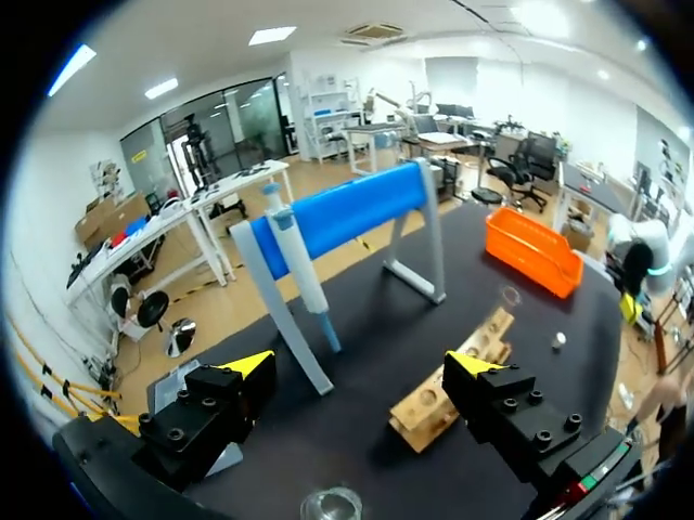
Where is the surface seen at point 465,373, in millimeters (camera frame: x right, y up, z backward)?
(47, -45, -87)

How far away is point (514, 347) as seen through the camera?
0.35m

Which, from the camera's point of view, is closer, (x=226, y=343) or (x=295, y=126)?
(x=226, y=343)

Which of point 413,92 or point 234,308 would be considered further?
point 413,92

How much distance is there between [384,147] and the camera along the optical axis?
460.2cm

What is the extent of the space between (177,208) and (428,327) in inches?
66.88

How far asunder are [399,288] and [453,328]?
0.488 feet

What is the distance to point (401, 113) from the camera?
2219 millimetres

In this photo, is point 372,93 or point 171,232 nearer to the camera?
point 372,93

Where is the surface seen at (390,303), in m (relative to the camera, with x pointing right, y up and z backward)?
(0.066, -0.067, -0.467)

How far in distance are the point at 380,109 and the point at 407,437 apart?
5.45m

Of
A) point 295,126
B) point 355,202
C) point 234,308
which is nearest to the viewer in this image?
point 355,202

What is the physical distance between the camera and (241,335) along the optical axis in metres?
0.43

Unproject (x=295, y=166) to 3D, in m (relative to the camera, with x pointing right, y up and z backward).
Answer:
(-1.289, 2.150, -4.234)

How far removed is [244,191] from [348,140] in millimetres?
1998

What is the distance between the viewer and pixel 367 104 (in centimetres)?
232.5

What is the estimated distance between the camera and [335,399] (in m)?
0.33

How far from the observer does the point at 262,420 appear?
11.69 inches

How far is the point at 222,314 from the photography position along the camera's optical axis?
1498mm

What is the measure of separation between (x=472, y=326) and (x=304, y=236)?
0.35 m

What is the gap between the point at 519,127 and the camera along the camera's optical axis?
9.501 feet

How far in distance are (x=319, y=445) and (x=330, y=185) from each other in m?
3.22

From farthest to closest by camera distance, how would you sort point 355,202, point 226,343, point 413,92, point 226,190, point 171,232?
point 171,232 → point 413,92 → point 226,190 → point 226,343 → point 355,202
